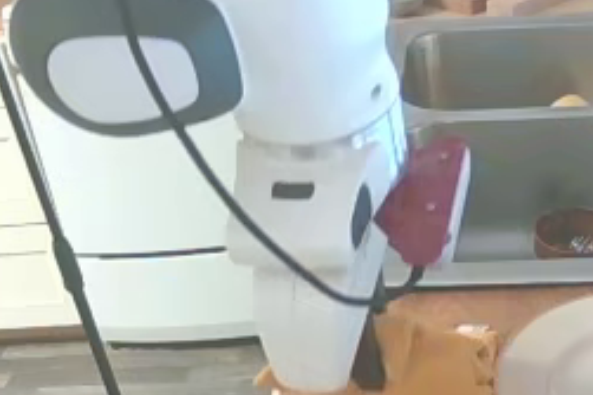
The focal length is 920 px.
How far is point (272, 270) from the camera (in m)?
0.457
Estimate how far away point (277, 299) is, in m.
0.456
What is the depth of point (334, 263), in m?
0.440
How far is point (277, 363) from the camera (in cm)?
47.9
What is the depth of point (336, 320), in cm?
45.5
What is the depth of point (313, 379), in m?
0.480
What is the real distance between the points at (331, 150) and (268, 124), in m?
0.033
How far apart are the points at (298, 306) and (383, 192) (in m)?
0.074
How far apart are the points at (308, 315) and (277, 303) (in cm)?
1.6
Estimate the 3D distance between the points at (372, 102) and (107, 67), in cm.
12.4
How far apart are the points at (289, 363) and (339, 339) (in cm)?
3.1
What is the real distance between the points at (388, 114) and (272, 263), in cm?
9.4
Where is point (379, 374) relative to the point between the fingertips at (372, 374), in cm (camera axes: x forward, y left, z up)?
-1.8, -0.5, 0.2
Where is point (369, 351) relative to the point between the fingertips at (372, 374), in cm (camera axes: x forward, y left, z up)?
-4.0, 0.2, 1.9
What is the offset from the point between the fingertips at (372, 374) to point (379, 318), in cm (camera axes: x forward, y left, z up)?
-3.6, -0.4, 4.0
